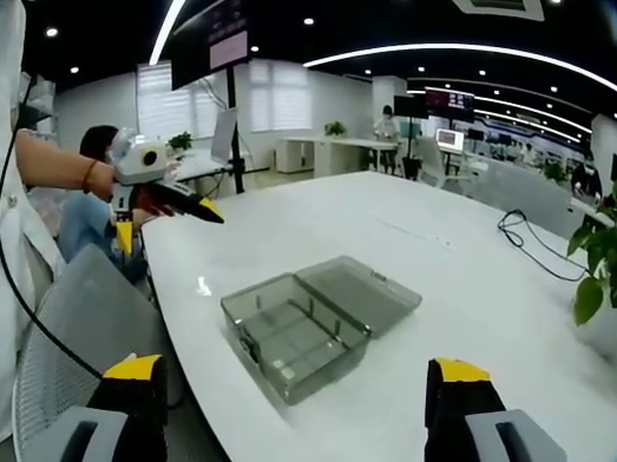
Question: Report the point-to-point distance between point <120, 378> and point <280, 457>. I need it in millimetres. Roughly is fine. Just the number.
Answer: 163

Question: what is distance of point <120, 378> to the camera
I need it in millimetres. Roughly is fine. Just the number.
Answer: 85

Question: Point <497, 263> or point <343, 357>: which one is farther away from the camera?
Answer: point <497, 263>

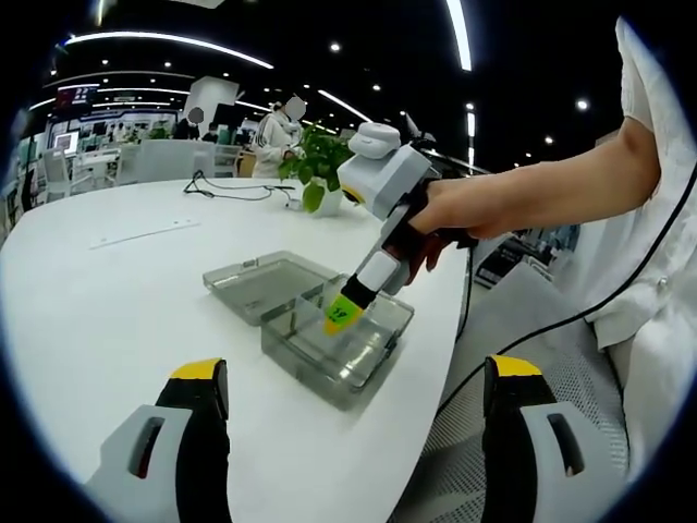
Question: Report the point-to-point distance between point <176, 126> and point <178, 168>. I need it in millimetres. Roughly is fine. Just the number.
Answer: 3006

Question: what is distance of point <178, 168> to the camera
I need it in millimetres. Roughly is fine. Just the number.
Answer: 816

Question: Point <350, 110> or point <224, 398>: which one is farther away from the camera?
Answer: point <350, 110>

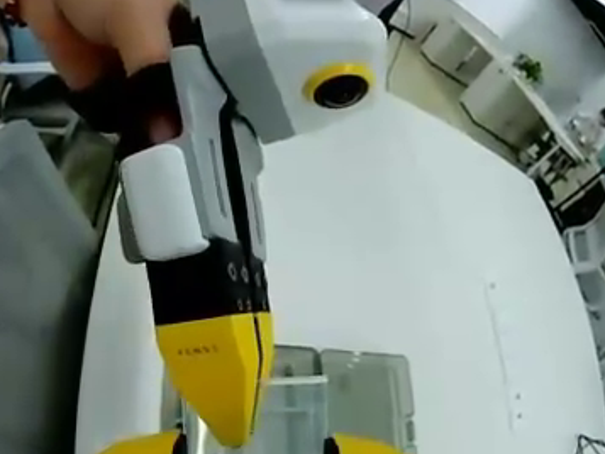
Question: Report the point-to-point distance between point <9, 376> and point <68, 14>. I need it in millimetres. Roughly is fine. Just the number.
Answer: 222

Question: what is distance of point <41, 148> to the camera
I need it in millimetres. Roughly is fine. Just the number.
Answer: 210

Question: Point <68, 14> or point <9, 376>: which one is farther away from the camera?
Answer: point <9, 376>

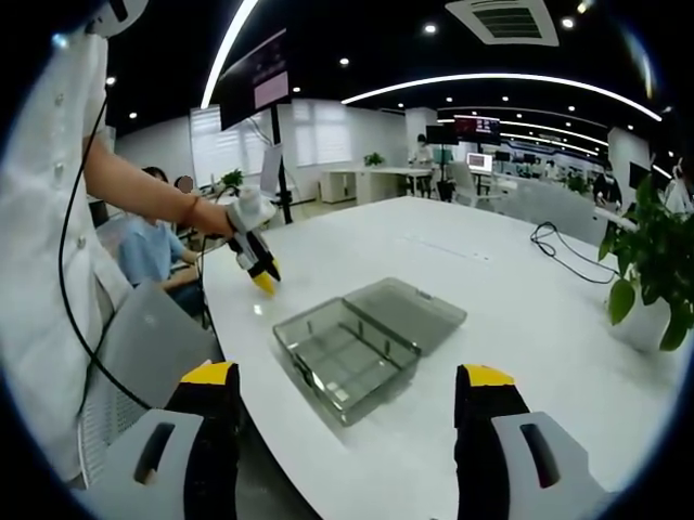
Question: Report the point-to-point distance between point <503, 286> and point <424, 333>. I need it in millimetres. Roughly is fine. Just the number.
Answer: 254

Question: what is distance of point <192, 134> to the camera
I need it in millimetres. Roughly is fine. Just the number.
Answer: 3424

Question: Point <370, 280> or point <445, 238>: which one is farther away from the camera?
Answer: point <445, 238>

